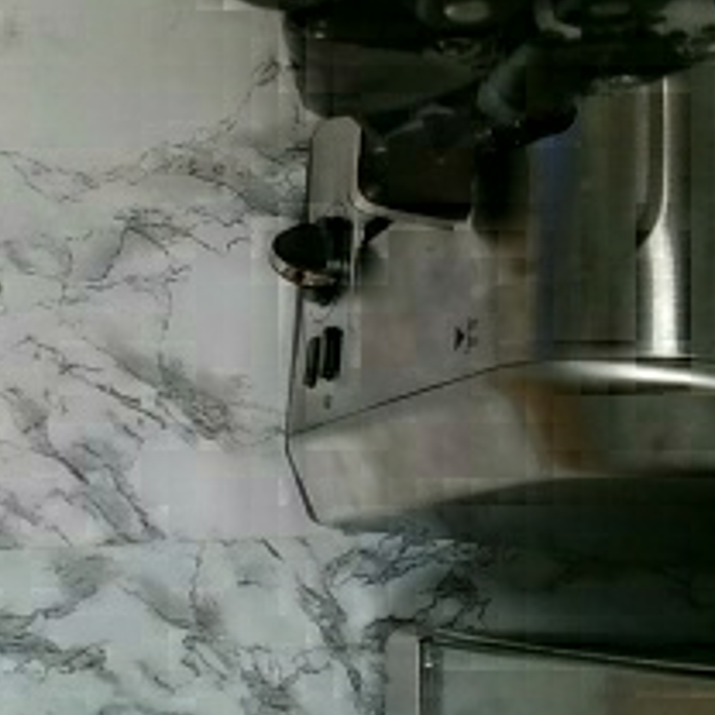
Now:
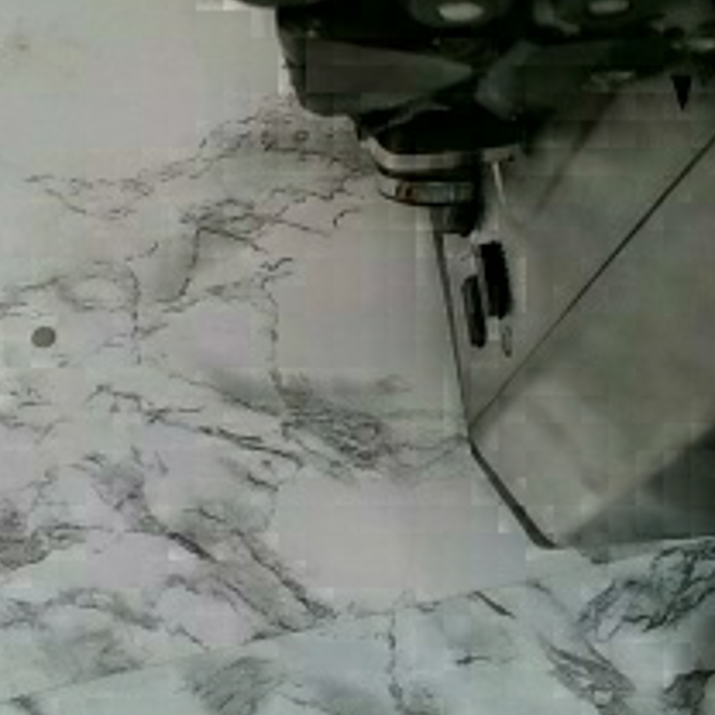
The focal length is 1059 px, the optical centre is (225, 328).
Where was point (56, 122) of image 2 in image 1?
[31, 108]
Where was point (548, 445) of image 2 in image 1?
[335, 472]
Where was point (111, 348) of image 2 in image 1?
[42, 308]
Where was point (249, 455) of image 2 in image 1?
[128, 412]
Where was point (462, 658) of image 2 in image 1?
[242, 580]
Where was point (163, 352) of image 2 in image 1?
[80, 319]
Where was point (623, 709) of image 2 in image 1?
[337, 633]
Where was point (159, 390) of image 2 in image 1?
[73, 348]
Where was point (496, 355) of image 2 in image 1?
[319, 403]
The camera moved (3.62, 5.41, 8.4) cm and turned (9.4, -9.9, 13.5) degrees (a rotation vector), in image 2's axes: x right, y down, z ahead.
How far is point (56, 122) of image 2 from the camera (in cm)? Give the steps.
Match in image 1: (31, 108)
Lens distortion: small
With the camera's turn undone = (31, 108) rotated by (-9.4, 9.9, -13.5) degrees = (192, 314)
Shift in y = 314 - 122 = 192 px
Pixels from centre = 314 - 328 = -14 px
Depth = (focal length × move down - pixels from centre × move ahead) / shift = (1059 × 5.41 - (-14) × 8.4) / 192 = (5729.19 - (-117.6)) / 192 = 5846.79 / 192 = 30.5 cm
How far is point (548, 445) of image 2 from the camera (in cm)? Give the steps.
Match in image 1: (335, 472)
Lens distortion: small
With the camera's turn undone = (335, 472) rotated by (-9.4, 9.9, -13.5) degrees = (586, 607)
Shift in y = 607 - 445 = 162 px
Pixels from centre = 607 - 328 = 279 px
Depth = (focal length × move down - pixels from centre × move ahead) / shift = (1059 × 5.41 - 279 × 8.4) / 162 = (5729.19 - 2343.6) / 162 = 3385.59 / 162 = 20.9 cm
